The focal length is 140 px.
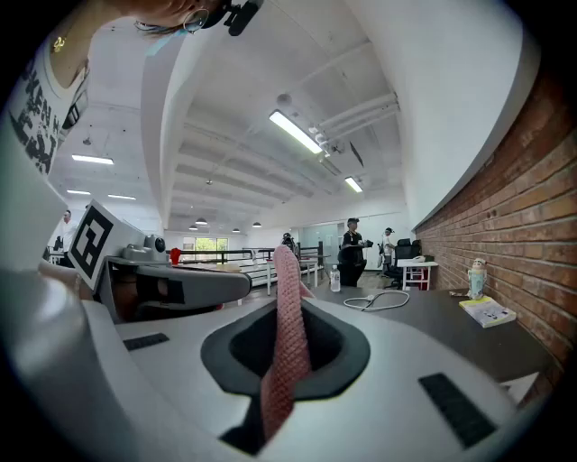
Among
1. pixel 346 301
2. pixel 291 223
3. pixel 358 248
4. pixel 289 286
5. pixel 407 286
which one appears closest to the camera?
pixel 289 286

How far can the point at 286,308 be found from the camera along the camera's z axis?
0.268 feet

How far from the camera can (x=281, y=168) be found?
3.673m

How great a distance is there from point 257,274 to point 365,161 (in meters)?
4.403

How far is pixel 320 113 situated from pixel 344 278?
2.532m

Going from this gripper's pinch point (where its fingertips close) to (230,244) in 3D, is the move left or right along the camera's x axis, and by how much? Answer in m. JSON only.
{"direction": "left", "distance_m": 2.650}

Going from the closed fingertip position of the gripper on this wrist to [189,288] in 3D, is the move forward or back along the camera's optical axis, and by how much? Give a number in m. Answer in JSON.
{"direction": "back", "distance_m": 0.021}

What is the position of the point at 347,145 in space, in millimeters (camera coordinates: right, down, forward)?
(1136, -1649, 2318)

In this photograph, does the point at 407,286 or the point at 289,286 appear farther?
the point at 407,286

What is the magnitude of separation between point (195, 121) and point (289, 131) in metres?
1.746

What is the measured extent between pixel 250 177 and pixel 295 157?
1810mm

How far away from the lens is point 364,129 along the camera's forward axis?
2126mm

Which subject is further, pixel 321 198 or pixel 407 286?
pixel 321 198

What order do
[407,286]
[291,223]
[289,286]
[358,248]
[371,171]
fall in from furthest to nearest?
[291,223], [371,171], [407,286], [358,248], [289,286]

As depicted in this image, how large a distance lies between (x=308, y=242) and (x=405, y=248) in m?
4.048

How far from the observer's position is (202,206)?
16.883 ft

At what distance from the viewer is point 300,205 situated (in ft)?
20.814

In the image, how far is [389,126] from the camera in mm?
1894

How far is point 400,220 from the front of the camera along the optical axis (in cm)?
410.3

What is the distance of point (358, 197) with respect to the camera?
5.341 m

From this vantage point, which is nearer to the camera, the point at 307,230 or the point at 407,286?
the point at 407,286

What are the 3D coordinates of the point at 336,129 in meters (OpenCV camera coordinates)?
(0.712, -1.522, 1.737)

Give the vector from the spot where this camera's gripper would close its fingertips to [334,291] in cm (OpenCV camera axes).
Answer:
(35.5, 43.7, 86.1)

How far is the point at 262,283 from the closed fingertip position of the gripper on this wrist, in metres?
3.849

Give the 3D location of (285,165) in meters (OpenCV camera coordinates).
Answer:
(-0.137, -1.801, 3.634)

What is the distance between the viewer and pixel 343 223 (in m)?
5.688

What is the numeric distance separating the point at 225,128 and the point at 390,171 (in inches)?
182.26
